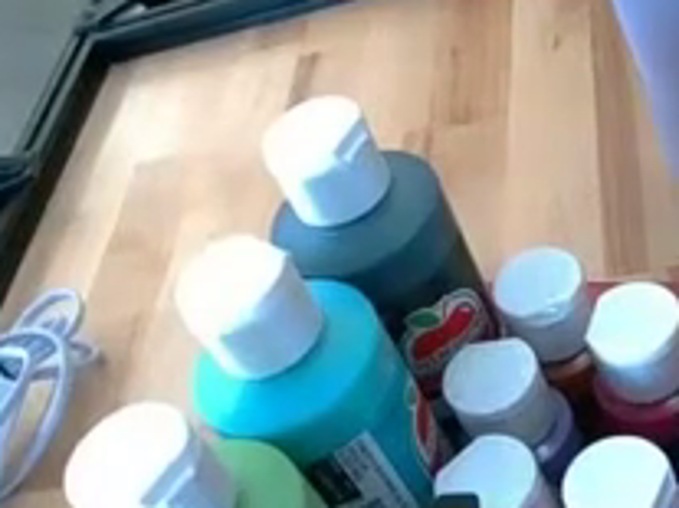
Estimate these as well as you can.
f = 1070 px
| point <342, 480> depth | 263 millimeters. |
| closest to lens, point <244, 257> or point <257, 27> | Point <244, 257>. |
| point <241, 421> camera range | 256 millimeters. |
